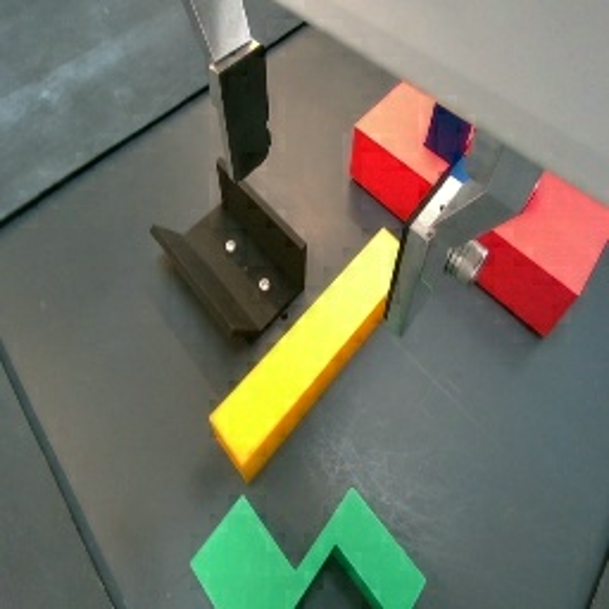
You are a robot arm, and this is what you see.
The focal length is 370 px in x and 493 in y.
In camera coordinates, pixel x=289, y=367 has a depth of 28.2 cm.
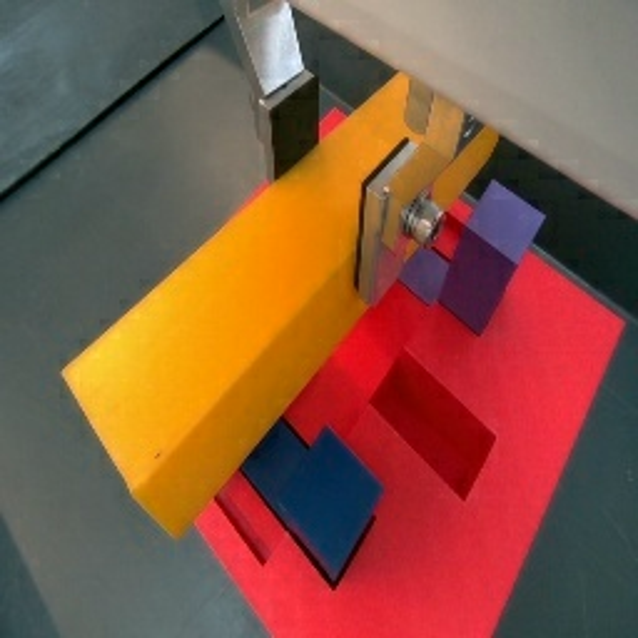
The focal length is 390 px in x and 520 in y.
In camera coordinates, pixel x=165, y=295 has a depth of 11.6 cm.
